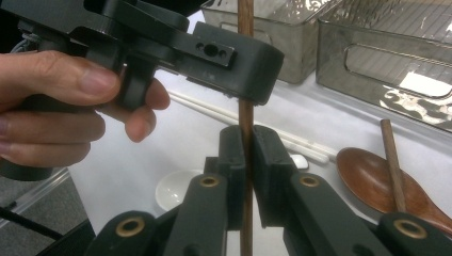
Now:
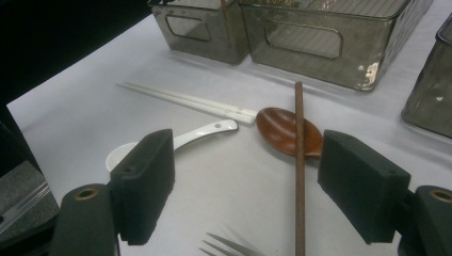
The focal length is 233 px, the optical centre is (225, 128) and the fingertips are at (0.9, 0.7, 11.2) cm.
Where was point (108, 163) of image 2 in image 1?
[158, 195]
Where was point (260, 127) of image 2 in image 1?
[342, 171]
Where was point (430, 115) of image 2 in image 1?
out of view
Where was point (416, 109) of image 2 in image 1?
out of view
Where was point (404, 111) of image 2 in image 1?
out of view
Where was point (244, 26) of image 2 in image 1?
[318, 44]
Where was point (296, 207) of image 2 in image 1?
out of view
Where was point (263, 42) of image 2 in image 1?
[339, 65]
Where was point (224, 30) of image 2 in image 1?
[293, 47]
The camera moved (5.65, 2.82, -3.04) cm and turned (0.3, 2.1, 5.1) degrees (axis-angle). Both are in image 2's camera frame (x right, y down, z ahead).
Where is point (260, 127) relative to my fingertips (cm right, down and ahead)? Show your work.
Same point in image 1: (342, 171)
Lens distortion: small
Without the rotation = (342, 171) rotated by (-0.3, -2.1, -5.1) degrees = (335, 161)
Disparity in x = 335 − 260 = 75 px
Pixels from centre = 335 − 225 = 110 px
Depth = (focal length × move right − pixels from centre × move ahead) ÷ disparity = (233 × 5.65 − 110 × (-3.04)) ÷ 75 = (1316.45 − (-334.4)) ÷ 75 = 1650.85 ÷ 75 = 22.0 cm
Right of the camera = (x − centre x) × depth ÷ focal length = (260 − 225) × 22.0 ÷ 233 = 3.3 cm
Down from the camera = (y − centre y) × depth ÷ focal length = (127 − 128) × 22.0 ÷ 233 = -0.1 cm
From the fingertips = (right, down, depth) − fingertips = (3.3, -0.1, 22.0) − (0.9, 0.7, 11.2) = (2.4, -0.8, 10.8) cm
Would closing now pinch that exact spot? no
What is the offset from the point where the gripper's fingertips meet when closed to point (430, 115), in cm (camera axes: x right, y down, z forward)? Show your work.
Same point in image 1: out of view, so can't triangulate
Depth ≈ 17.4 cm
Right of the camera ≈ 15.5 cm
Down from the camera ≈ -0.9 cm
From the fingertips = (right, down, depth) − fingertips = (15.5, -0.9, 17.4) − (0.9, 0.7, 11.2) = (14.6, -1.6, 6.2) cm
Would closing now pinch that exact spot? no
